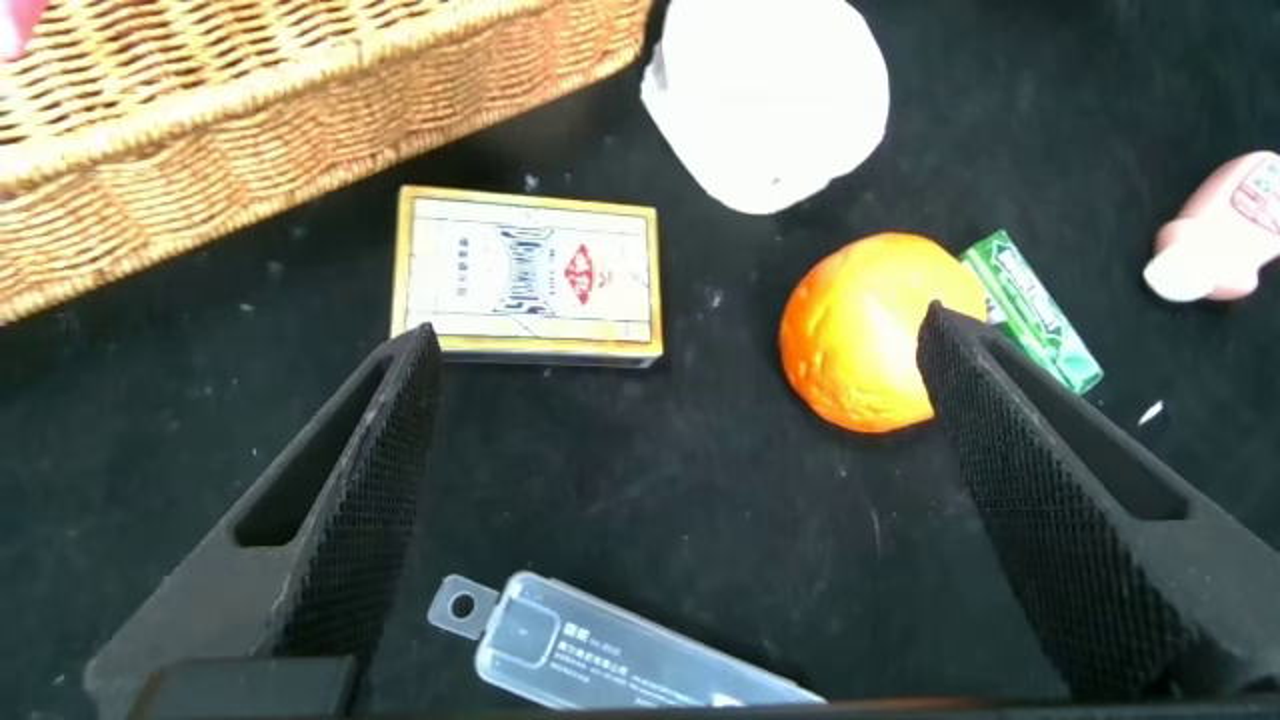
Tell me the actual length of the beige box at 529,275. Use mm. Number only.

95

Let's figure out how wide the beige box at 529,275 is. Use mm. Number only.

63

